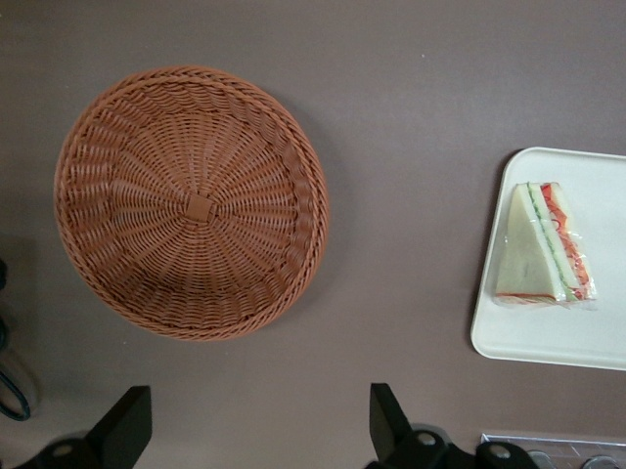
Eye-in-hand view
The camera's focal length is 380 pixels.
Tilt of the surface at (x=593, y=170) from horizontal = 1 deg
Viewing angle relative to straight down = 11 deg
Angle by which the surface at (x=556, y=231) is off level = 48 deg
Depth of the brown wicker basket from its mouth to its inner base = 4.5 centimeters
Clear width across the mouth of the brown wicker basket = 27.3 centimeters
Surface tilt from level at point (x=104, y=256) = 58 deg
